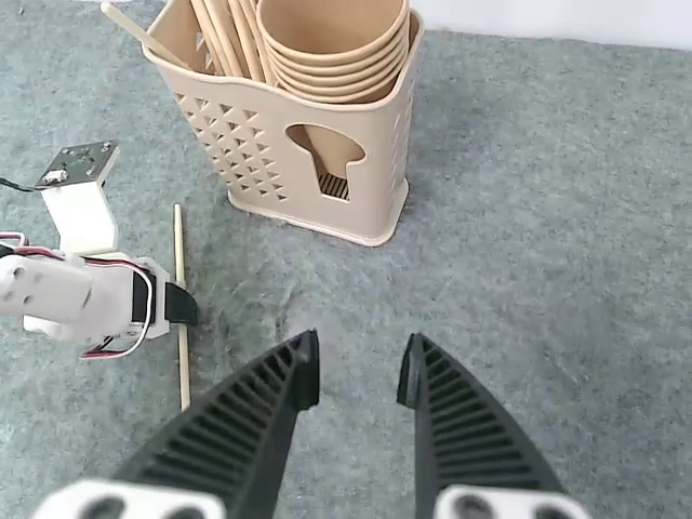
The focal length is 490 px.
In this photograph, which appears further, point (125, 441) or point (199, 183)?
point (199, 183)

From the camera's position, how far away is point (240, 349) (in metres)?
0.357

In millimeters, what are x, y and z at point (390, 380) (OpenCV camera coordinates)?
(24, 84, 342)

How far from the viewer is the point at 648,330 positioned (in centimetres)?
34.5

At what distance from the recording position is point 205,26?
303mm

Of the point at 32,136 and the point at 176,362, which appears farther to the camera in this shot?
the point at 32,136

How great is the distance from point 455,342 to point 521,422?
0.220 feet

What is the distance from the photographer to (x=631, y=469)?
31.1 centimetres

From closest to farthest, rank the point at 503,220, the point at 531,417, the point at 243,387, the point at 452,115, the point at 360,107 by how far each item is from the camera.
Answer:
the point at 243,387, the point at 360,107, the point at 531,417, the point at 503,220, the point at 452,115

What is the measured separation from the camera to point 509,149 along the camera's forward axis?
16.30 inches

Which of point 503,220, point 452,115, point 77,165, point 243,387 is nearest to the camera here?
point 243,387

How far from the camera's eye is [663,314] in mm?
349

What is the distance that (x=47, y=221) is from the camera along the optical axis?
16.25 inches

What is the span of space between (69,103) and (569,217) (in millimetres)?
463

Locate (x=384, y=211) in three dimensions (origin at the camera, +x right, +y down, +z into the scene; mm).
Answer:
(20, -35, 352)

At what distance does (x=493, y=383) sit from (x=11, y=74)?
0.540m

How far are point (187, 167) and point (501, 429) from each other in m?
0.394

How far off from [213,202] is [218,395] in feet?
1.093

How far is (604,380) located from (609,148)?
0.640 ft

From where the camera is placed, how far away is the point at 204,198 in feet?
1.356

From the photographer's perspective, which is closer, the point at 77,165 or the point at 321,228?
the point at 77,165

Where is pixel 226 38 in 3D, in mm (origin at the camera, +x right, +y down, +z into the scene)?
(-83, -140, 310)

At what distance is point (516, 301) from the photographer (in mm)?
359
